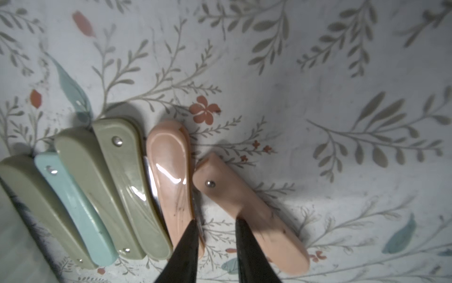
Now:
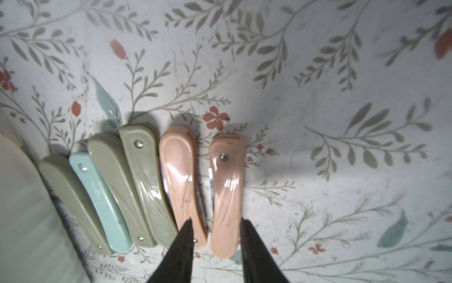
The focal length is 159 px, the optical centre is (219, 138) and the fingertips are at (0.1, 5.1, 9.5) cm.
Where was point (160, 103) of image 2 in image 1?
[137, 92]
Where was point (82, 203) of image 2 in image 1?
[55, 212]
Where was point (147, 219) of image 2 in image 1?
[133, 228]
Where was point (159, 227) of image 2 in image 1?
[148, 237]
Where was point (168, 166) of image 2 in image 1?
[158, 169]
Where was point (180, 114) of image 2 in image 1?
[161, 105]
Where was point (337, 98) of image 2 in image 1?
[346, 86]
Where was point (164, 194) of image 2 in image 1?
[152, 201]
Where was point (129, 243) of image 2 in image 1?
[114, 255]
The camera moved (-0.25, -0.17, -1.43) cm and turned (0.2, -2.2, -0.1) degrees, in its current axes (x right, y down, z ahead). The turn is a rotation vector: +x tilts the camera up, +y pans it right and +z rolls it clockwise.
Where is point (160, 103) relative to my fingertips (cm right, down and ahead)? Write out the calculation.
In image 1: (137, 92)
Lens distortion: small
With the camera's turn undone = (137, 92) rotated by (-0.2, 2.2, 0.1) degrees = (145, 93)
Parallax in x = 145 - 160 = -15 px
Pixels from centre = 145 - 219 = -74 px
Depth = (focal length * move right - pixels from centre * move ahead) / parallax = (159 * (-0.25) - (-74) * (-1.43)) / (-15) = (-39.75 - 105.82) / (-15) = -145.57 / (-15) = 9.7 cm
Right of the camera = (x - centre x) * depth / focal length = (160 - 219) * 9.7 / 159 = -3.6 cm
Down from the camera = (y - centre y) * depth / focal length = (103 - 138) * 9.7 / 159 = -2.1 cm
Offset = (right, down, depth) - fingertips = (-3.6, -2.1, 9.7) - (0.1, 5.1, 9.5) = (-3.7, -7.2, 0.2) cm
Would the fingertips close on that exact spot? no
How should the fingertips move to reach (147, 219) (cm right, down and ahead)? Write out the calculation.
In image 1: (133, 228)
Lens distortion: small
With the camera's turn undone = (133, 228) rotated by (-0.2, 2.2, 0.1) degrees = (140, 227)
Parallax in y = 227 - 219 = 8 px, too small to triangulate
Estimated depth ≈ 12.3 cm
Right of the camera ≈ -5.6 cm
Down from the camera ≈ 5.8 cm
Offset = (right, down, depth) - fingertips = (-5.6, 5.8, 12.3) - (0.1, 5.1, 9.5) = (-5.7, 0.7, 2.8) cm
Would the fingertips close on that exact spot? no
